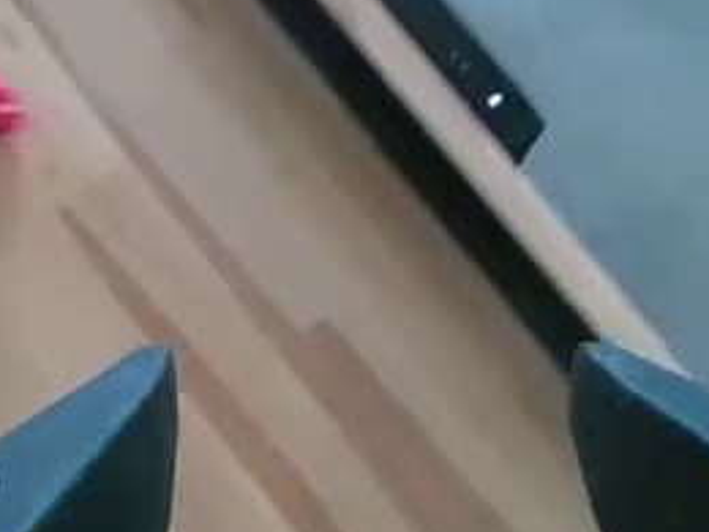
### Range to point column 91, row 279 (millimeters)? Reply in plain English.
Maybe 408 millimetres.

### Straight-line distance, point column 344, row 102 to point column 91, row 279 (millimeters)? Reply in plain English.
Estimated: 146 millimetres.

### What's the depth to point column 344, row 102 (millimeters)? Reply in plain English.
Depth: 424 millimetres.

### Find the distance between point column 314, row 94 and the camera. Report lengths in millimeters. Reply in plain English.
Close to 425 millimetres.

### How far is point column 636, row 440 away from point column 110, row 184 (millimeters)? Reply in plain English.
I'd say 357 millimetres.

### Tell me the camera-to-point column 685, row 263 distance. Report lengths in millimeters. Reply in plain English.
It's about 1279 millimetres away.

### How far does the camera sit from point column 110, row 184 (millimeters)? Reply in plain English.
It's roughly 414 millimetres from the lens.

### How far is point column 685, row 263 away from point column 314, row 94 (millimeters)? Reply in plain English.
Roughly 986 millimetres.

